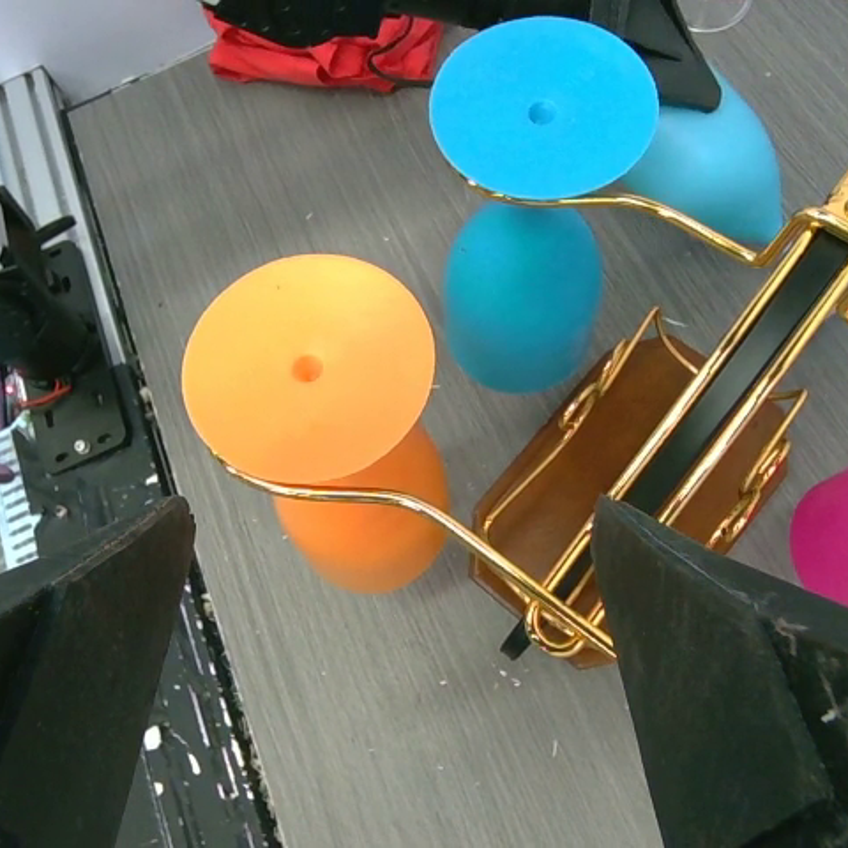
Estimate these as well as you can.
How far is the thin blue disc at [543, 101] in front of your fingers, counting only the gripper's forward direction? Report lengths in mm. about 154 millimeters
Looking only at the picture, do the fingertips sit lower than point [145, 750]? no
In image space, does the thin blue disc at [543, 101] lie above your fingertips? yes
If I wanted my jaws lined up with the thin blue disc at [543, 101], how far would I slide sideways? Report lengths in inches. 2.0 inches to the right
